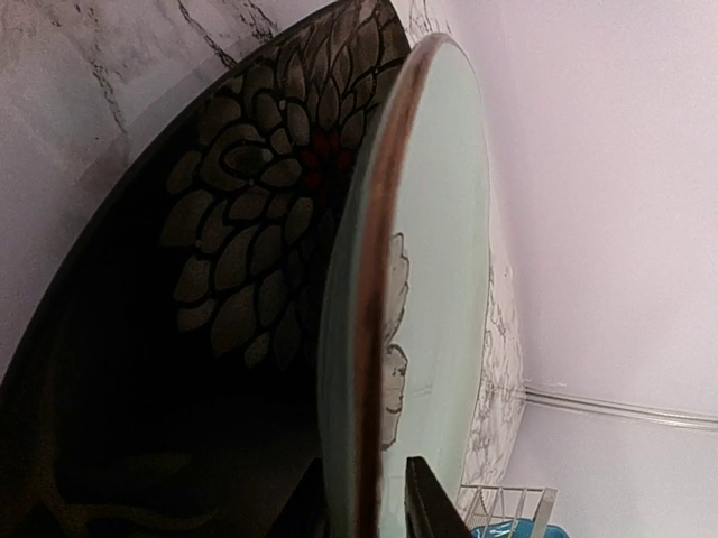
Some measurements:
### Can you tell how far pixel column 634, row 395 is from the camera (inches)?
Looks like 29 inches.

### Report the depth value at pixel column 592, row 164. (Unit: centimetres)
Looks like 32 centimetres.

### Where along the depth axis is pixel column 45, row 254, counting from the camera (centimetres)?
I'd estimate 6 centimetres.

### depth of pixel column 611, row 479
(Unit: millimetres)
I'd estimate 720 millimetres.

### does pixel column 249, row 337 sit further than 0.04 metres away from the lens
yes

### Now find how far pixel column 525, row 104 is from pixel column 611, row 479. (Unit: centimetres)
Approximately 92 centimetres.

